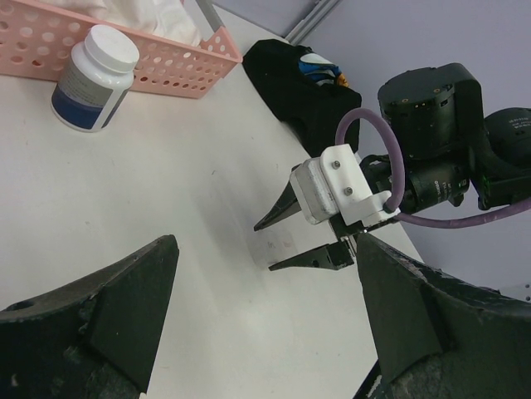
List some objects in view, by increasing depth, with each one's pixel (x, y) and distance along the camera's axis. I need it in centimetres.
1. pink plastic basket: [37, 39], 25.5 cm
2. white pill bottle: [99, 75], 25.7 cm
3. white cloth: [168, 19], 37.2 cm
4. black cloth: [314, 111], 58.3 cm

